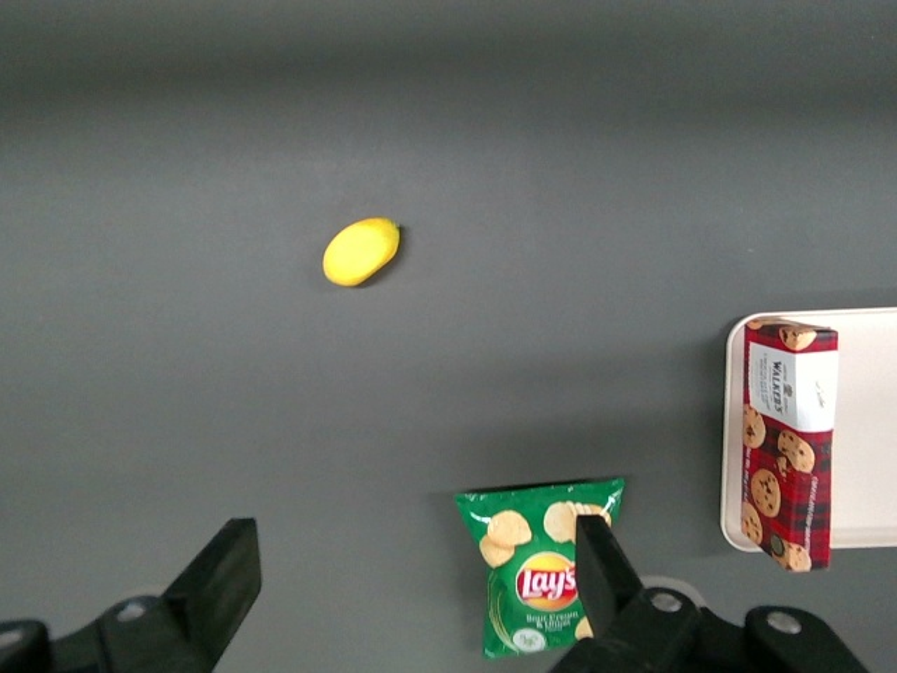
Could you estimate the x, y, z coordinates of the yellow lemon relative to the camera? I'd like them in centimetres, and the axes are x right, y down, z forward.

(-8.7, -8.8, 51.7)

